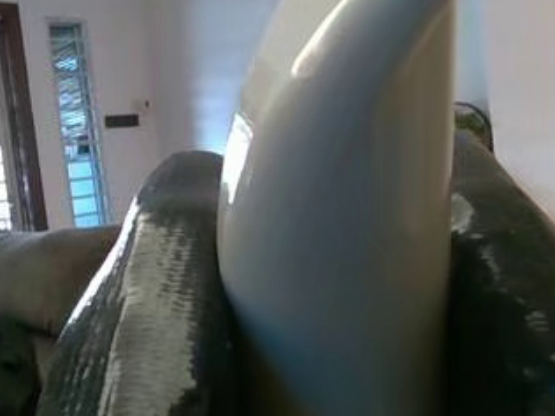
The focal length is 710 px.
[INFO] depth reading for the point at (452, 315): 0.065m
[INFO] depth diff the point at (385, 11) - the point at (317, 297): 0.030m
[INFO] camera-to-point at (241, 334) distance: 0.065m
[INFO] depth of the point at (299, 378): 0.065m
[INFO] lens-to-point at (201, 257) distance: 0.067m
